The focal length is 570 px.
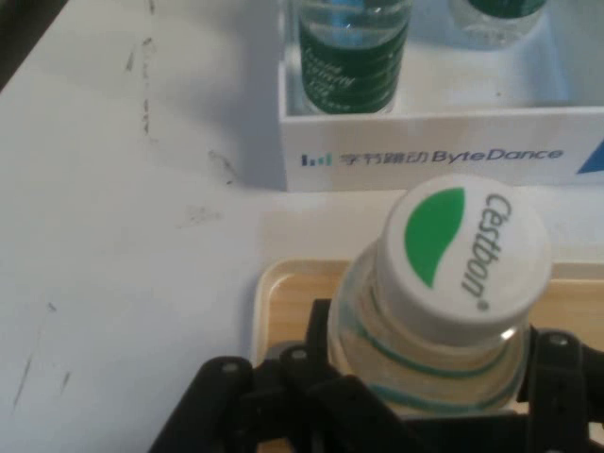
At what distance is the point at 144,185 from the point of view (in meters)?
0.364

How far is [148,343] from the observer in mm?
323

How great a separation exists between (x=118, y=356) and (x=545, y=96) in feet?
1.042

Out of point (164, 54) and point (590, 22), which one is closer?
point (590, 22)

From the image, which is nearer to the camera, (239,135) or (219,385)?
(219,385)

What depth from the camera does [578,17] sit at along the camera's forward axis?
1.231ft

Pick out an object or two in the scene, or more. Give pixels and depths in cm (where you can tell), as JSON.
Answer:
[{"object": "box wall", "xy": [425, 157], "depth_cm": 32.7}, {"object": "white cap", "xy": [468, 250]}]

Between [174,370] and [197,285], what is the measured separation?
0.164ft

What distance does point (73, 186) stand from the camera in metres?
0.365

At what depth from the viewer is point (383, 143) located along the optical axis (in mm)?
313

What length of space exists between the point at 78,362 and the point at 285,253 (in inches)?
5.15

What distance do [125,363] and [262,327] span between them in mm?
78

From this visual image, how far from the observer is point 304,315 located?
32.7cm

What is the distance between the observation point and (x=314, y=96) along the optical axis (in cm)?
33.5

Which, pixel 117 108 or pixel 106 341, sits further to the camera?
pixel 117 108

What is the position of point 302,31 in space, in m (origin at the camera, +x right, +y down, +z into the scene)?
(0.000, -0.099, 0.293)

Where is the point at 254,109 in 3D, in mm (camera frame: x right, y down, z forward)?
(-33, -79, 387)

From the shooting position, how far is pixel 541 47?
1.325ft
